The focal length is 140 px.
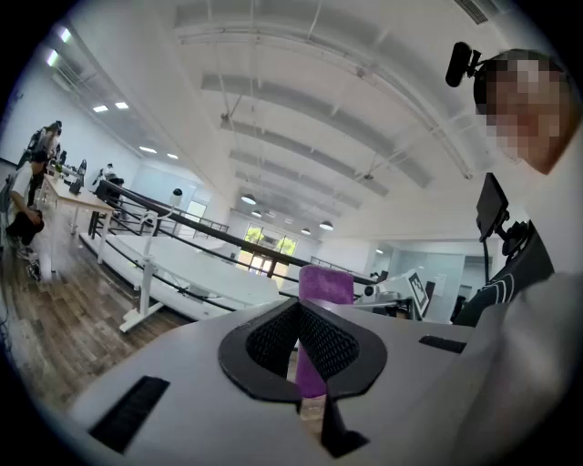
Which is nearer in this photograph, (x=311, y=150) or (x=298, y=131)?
(x=298, y=131)

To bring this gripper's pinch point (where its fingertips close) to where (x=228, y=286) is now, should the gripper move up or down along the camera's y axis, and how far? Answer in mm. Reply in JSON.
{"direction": "down", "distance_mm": 302}

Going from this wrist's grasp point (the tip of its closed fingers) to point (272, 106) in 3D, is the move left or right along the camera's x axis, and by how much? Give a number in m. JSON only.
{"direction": "left", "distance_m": 0.562}

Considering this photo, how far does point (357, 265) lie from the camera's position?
5.233m

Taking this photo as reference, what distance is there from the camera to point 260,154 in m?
4.665

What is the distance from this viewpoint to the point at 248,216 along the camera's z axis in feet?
26.847

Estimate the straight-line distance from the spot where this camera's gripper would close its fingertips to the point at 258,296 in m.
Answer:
0.861

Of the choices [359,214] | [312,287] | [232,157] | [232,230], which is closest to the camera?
[312,287]

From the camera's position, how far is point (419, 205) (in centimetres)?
315.7

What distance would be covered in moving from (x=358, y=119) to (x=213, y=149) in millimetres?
4567

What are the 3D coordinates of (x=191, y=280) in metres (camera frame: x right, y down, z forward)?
(-0.606, 0.282, 0.665)

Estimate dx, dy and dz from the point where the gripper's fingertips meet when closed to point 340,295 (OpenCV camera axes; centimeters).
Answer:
(4.8, 2.9, 5.6)

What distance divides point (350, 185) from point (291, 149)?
239.4cm

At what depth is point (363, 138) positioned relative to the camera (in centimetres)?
258.2

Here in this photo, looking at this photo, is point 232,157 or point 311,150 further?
point 232,157

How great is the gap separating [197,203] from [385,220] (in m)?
8.270

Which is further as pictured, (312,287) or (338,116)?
(338,116)

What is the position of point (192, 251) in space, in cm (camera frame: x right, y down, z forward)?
(-103.6, 19.5, 118.4)

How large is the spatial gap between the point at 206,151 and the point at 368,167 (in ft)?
16.781

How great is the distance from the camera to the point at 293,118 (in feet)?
9.223

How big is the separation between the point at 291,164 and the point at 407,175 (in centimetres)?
382.6

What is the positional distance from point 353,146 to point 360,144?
0.398m

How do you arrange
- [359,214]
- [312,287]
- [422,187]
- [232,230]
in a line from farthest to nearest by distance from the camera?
[232,230]
[359,214]
[422,187]
[312,287]

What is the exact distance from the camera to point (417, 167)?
2.609m

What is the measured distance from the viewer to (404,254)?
4794mm

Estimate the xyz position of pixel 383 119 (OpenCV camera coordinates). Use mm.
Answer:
(1677, -2171, 1957)

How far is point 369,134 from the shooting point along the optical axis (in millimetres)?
2474
